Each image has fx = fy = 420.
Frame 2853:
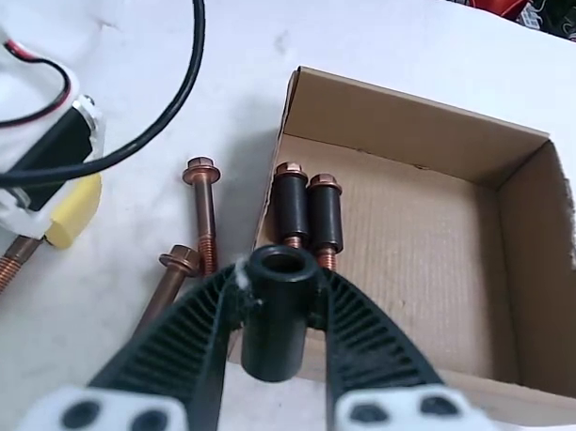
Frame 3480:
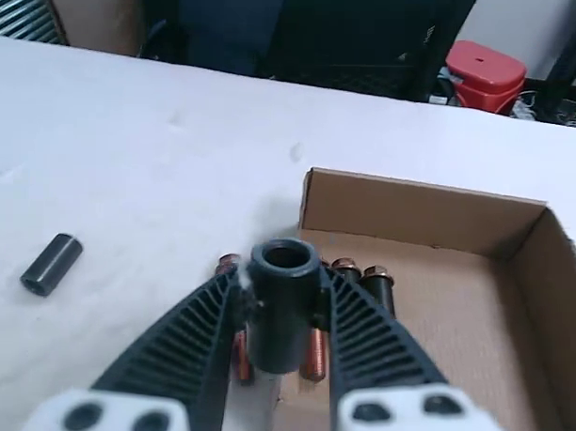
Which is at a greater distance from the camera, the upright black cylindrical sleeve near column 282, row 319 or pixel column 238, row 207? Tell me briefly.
My answer is pixel column 238, row 207.
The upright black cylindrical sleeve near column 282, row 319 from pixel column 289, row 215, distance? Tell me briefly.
Close to 18.9 cm.
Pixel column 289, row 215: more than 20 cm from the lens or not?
yep
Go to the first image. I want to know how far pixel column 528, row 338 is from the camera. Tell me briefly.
It's 21.8 cm away.
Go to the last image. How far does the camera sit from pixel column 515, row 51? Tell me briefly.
I'd estimate 174.1 cm.
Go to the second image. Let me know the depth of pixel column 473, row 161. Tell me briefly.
38.0 cm from the camera.
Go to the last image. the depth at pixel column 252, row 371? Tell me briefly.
It's about 21.9 cm away.
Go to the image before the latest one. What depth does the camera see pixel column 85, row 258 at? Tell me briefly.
About 20.8 cm.
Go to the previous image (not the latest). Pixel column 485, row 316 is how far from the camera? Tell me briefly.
Its depth is about 22.8 cm.
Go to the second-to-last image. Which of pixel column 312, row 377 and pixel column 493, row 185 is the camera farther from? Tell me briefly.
It would be pixel column 493, row 185.
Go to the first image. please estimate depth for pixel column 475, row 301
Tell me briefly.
It's 23.3 cm away.
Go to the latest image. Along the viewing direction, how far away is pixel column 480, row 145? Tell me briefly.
Its depth is about 40.1 cm.
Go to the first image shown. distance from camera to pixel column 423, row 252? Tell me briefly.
24.3 cm or so.
